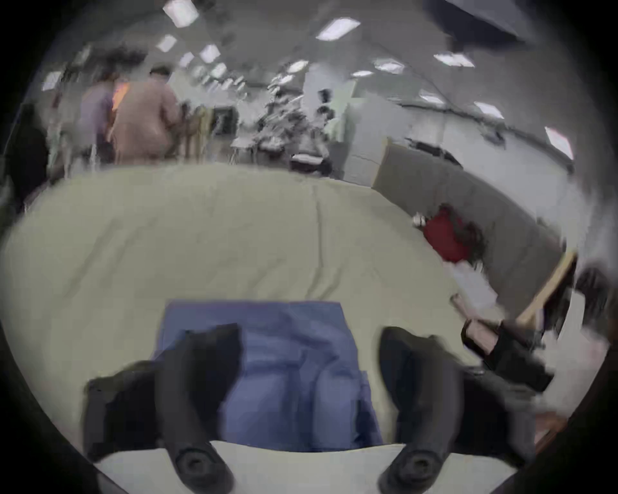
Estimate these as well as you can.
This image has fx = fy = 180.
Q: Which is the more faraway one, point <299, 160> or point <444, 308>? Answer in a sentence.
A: Of point <299, 160> and point <444, 308>, the one with the larger depth is point <299, 160>.
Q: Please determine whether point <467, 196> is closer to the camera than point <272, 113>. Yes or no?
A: Yes
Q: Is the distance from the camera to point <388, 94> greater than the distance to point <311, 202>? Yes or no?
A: Yes
